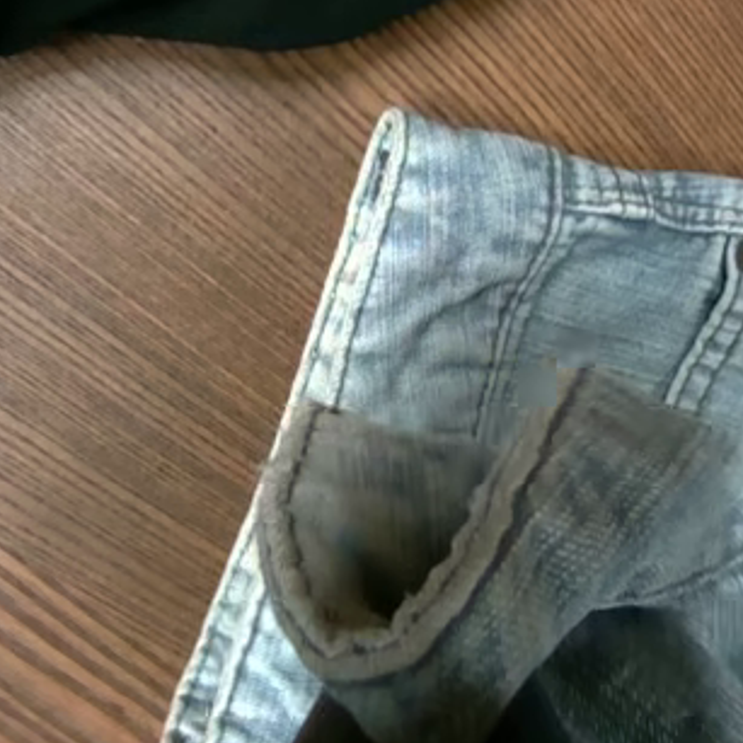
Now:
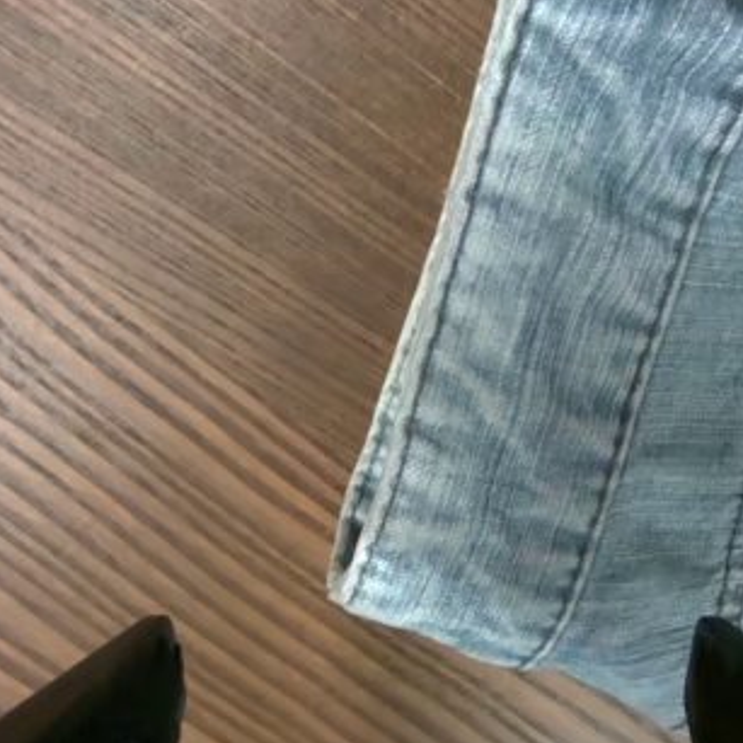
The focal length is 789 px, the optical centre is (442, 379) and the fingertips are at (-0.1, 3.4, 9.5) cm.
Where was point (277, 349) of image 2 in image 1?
[45, 515]
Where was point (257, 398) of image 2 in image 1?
[21, 561]
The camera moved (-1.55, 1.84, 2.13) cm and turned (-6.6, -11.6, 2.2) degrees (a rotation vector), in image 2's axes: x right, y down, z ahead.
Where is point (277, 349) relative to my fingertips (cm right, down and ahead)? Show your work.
Same point in image 1: (45, 515)
Lens distortion: small
With the camera's turn undone = (45, 515) rotated by (6.6, 11.6, -2.2) degrees = (236, 427)
Shift in y = 427 - 349 = 78 px
Pixels from centre = 427 - 379 = 48 px
Depth = (focal length × move down - pixels from centre × move ahead) / shift = (789 × 1.84 - 48 × 2.13) / 78 = (1451.76 - 102.24) / 78 = 1349.52 / 78 = 17.3 cm
Right of the camera = (x - centre x) × depth / focal length = (277 - 442) × 17.3 / 789 = -3.6 cm
Down from the camera = (y - centre y) × depth / focal length = (349 - 379) × 17.3 / 789 = -0.7 cm
From the fingertips = (right, down, depth) - fingertips = (-3.6, -0.7, 17.3) - (-0.1, 3.4, 9.5) = (-3.5, -4.1, 7.8) cm
Would the fingertips close on that exact spot? no
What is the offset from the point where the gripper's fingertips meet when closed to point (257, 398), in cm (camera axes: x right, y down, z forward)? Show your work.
Same point in image 1: (21, 561)
Lens distortion: small
With the camera's turn undone = (21, 561) rotated by (6.6, 11.6, -2.2) degrees = (219, 468)
Shift in y = 468 - 398 = 70 px
Pixels from centre = 468 - 379 = 89 px
Depth = (focal length × move down - pixels from centre × move ahead) / shift = (789 × 1.84 - 89 × 2.13) / 70 = (1451.76 - 189.57) / 70 = 1262.19 / 70 = 18.0 cm
Right of the camera = (x - centre x) × depth / focal length = (257 - 442) × 18.0 / 789 = -4.2 cm
Down from the camera = (y - centre y) × depth / focal length = (398 - 379) × 18.0 / 789 = 0.4 cm
From the fingertips = (right, down, depth) - fingertips = (-4.2, 0.4, 18.0) - (-0.1, 3.4, 9.5) = (-4.1, -3.0, 8.5) cm
Would the fingertips close on that exact spot? no
